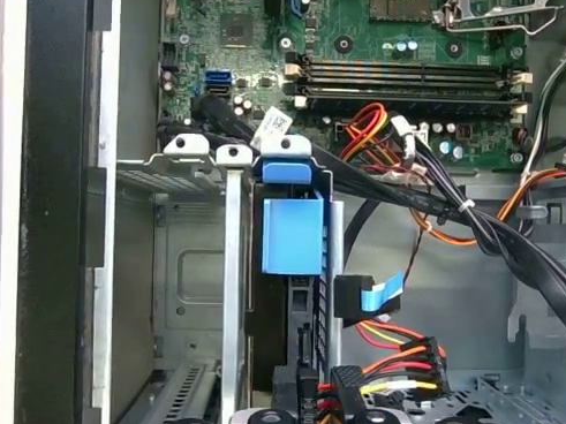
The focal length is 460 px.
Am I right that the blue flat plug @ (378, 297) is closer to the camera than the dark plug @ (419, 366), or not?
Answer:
Yes
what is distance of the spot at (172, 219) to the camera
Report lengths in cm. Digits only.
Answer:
31.0
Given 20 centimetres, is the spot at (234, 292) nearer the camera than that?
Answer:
Yes
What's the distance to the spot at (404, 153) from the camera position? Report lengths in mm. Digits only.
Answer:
247
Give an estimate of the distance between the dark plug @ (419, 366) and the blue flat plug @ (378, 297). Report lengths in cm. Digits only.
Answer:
5.8
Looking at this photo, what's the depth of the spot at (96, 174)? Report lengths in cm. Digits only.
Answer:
14.5
